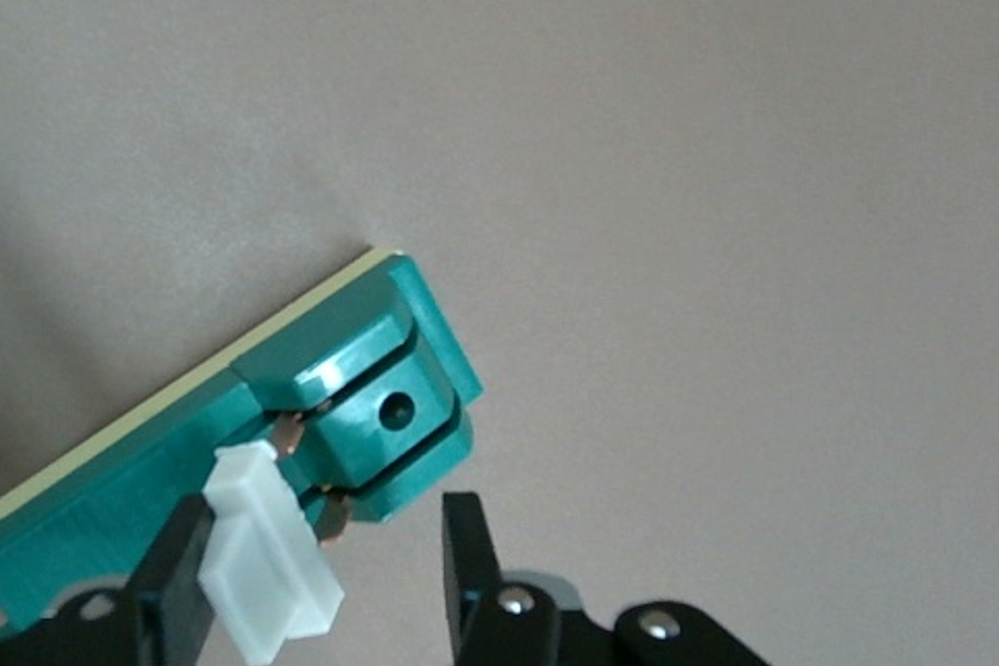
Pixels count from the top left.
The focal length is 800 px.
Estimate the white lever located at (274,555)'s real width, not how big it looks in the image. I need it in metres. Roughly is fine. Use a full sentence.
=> The real-world width of the white lever located at (274,555) is close to 0.02 metres.
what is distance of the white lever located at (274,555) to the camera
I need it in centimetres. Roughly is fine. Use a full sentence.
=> Looking through the camera, the white lever located at (274,555) is about 15 centimetres away.
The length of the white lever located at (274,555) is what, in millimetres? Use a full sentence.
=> The physical length of the white lever located at (274,555) comes to roughly 35 millimetres.
